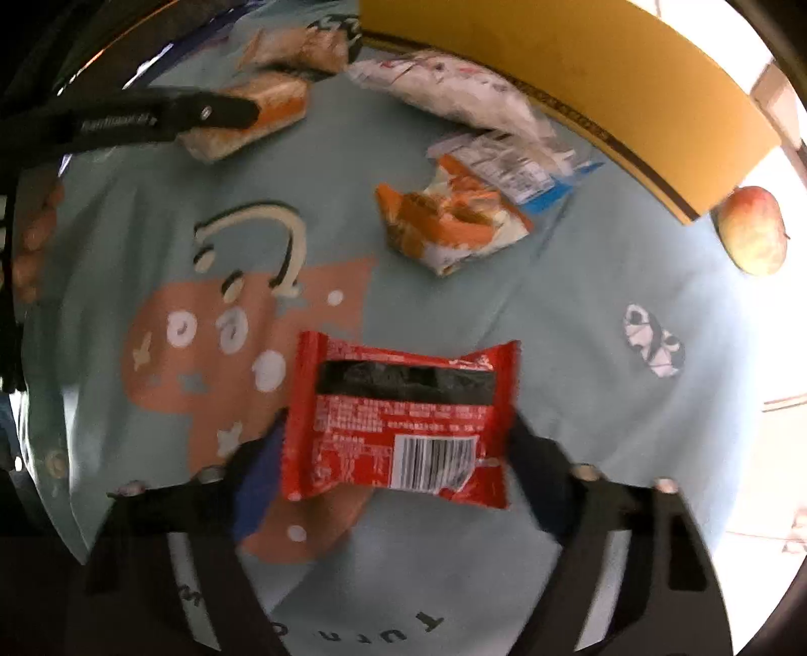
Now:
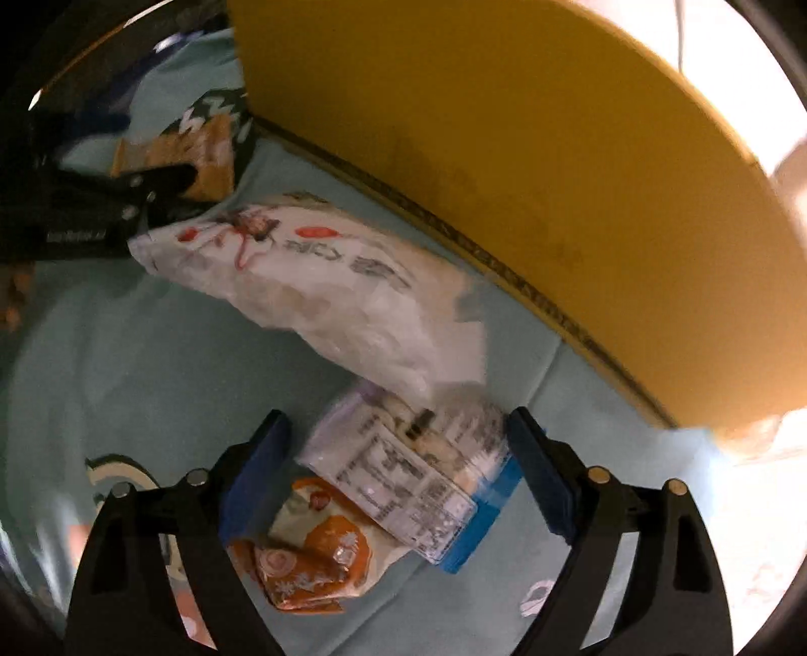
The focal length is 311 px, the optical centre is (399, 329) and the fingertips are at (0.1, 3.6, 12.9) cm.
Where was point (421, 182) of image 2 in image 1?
[491, 49]
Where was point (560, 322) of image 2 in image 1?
[588, 128]
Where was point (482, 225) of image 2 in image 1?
[529, 68]
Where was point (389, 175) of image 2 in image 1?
[469, 49]
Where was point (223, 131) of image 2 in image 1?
[341, 39]
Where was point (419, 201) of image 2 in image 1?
[490, 61]
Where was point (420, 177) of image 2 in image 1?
[490, 46]
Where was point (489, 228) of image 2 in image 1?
[533, 69]
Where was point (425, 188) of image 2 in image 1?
[494, 52]
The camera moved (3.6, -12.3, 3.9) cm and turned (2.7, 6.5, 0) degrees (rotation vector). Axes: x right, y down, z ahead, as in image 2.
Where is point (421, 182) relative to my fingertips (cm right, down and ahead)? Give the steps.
In image 1: (491, 49)
Lens distortion: too large to triangulate
Depth ≈ 11.4 cm
Right of the camera ≈ 0.9 cm
Down from the camera ≈ -5.8 cm
From the fingertips = (right, down, depth) − fingertips = (0.9, -5.8, 11.4) − (0.1, 3.6, 12.9) = (0.8, -9.4, -1.5) cm
Between the fingers? no
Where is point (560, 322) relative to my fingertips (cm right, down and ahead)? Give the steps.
In image 1: (588, 128)
Lens distortion: too large to triangulate
Depth ≈ 12.3 cm
Right of the camera ≈ 7.0 cm
Down from the camera ≈ -0.3 cm
From the fingertips = (right, down, depth) − fingertips = (7.0, -0.3, 12.3) − (0.1, 3.6, 12.9) = (6.9, -3.9, -0.6) cm
Between the fingers? no
